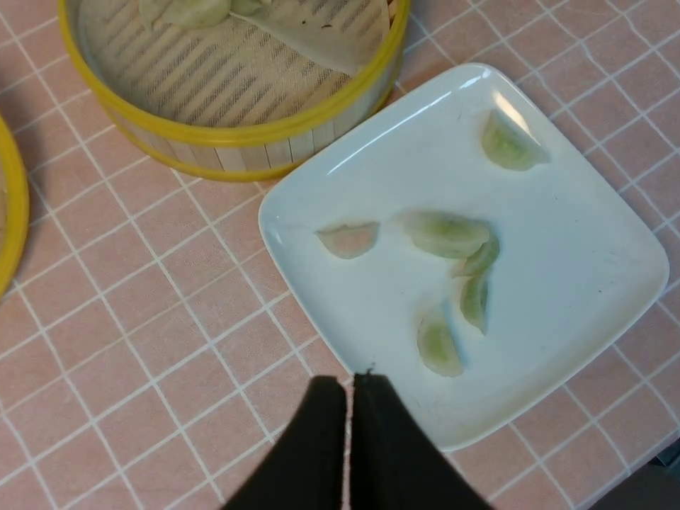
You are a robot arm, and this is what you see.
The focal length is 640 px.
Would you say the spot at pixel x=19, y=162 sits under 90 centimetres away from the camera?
Yes.
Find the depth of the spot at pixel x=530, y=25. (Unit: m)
0.54 metres.
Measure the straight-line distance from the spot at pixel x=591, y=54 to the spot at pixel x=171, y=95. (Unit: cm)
34 centimetres.
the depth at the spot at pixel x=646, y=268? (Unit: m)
0.47 metres.
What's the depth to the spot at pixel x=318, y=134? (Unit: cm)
47 centimetres.
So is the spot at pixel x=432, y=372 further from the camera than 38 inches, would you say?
No.
